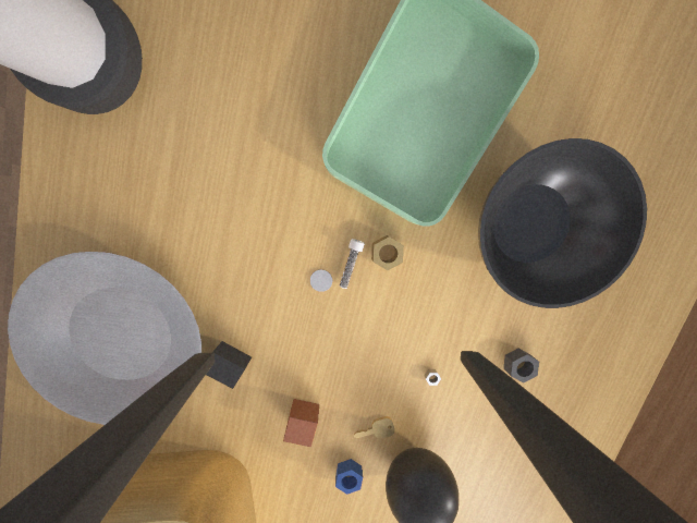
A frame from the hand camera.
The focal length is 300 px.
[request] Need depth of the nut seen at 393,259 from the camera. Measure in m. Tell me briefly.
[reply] The distance from the camera to the nut seen at 393,259 is 0.261 m.
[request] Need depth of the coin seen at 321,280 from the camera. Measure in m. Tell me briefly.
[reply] The distance from the camera to the coin seen at 321,280 is 0.270 m.
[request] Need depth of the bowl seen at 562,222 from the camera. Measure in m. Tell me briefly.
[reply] The distance from the camera to the bowl seen at 562,222 is 0.264 m.
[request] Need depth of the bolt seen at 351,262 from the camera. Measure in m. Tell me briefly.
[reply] The distance from the camera to the bolt seen at 351,262 is 0.260 m.
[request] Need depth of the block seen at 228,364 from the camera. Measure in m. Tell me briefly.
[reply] The distance from the camera to the block seen at 228,364 is 0.261 m.
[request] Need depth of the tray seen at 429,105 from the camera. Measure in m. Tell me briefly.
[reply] The distance from the camera to the tray seen at 429,105 is 0.243 m.
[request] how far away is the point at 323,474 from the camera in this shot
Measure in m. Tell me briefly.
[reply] The camera is separated from the point at 323,474 by 0.312 m.
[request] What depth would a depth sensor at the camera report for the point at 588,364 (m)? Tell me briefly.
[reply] Measured from the camera, the point at 588,364 is 0.297 m away.
